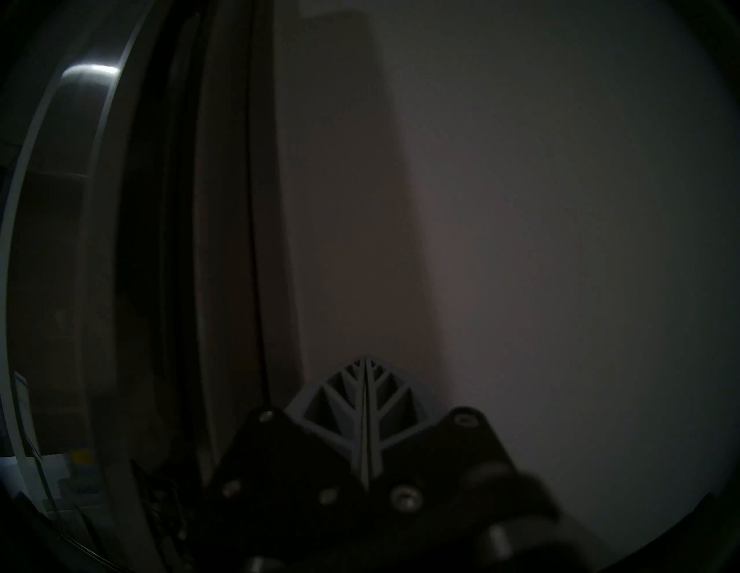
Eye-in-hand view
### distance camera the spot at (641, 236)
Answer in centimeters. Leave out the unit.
14.4

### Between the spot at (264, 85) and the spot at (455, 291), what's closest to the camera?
spot at (455, 291)

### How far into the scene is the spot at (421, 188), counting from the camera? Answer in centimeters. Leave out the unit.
17.4

